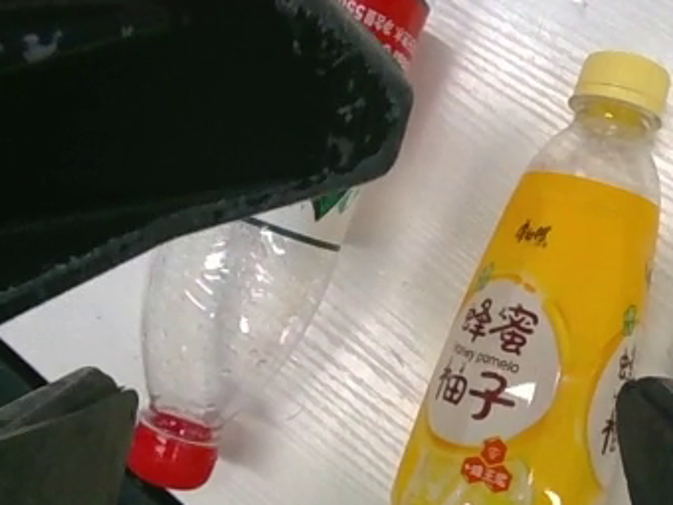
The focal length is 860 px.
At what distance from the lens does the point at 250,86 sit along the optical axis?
78 millimetres

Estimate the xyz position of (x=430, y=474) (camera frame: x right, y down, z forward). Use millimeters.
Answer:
(29, 68, 259)

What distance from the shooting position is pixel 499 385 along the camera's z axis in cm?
25.3

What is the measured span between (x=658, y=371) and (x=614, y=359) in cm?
5.3

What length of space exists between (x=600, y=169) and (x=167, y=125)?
21.7 centimetres

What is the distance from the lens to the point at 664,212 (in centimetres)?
29.9

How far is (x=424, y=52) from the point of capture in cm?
32.9

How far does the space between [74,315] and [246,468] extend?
100mm

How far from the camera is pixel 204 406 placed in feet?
0.98

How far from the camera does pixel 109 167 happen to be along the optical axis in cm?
7.6

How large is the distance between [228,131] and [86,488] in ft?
0.24

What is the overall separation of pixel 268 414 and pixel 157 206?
0.27 m

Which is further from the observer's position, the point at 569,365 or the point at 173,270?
the point at 173,270

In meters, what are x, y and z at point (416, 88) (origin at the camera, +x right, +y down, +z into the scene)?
(0.031, -0.063, 0.329)

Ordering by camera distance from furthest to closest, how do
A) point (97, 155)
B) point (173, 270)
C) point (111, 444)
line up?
point (173, 270) → point (111, 444) → point (97, 155)

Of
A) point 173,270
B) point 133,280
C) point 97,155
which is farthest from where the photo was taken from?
point 133,280

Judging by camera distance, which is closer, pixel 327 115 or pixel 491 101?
pixel 327 115

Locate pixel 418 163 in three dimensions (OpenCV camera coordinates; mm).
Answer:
(32, -34, 327)

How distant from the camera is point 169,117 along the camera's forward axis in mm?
76

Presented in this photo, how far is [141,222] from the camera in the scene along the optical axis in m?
0.08

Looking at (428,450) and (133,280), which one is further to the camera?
(133,280)

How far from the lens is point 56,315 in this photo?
1.221ft

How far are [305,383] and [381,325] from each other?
0.125 feet
